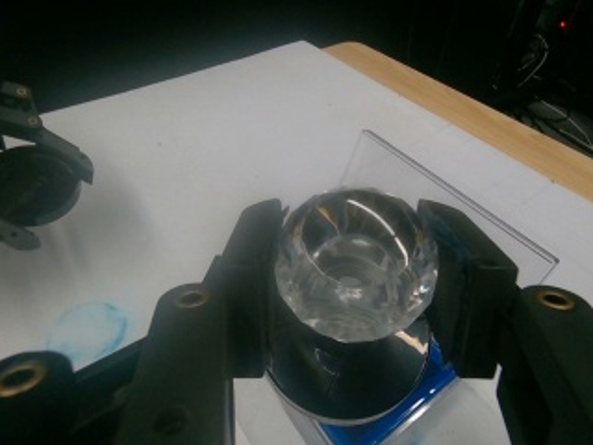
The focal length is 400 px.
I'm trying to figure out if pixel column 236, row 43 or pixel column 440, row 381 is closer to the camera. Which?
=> pixel column 440, row 381
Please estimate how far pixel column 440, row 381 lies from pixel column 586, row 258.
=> 17.5 centimetres
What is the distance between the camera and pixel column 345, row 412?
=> 9.1 centimetres
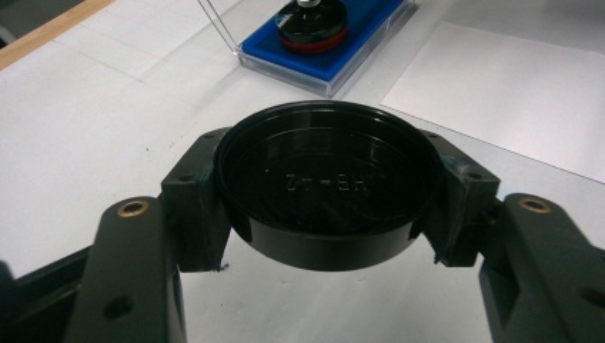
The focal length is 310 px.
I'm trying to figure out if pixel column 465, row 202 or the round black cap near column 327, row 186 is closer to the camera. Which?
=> pixel column 465, row 202
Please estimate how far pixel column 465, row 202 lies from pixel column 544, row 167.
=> 12.5 centimetres
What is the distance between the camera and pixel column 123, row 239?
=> 6.5 centimetres
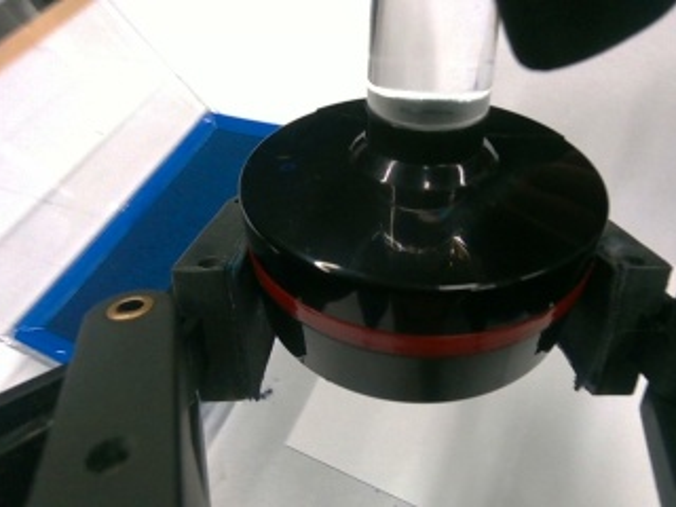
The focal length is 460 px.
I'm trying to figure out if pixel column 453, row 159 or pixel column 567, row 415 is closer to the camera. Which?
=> pixel column 453, row 159
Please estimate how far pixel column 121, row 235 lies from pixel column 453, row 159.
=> 17.5 centimetres
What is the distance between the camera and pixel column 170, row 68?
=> 31.3 centimetres
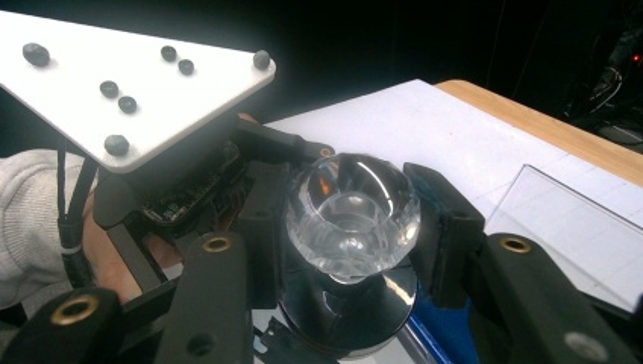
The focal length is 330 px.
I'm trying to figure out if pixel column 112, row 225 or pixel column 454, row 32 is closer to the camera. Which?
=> pixel column 112, row 225
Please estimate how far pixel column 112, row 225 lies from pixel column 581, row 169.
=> 44.6 centimetres
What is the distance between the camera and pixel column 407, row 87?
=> 56.4 centimetres
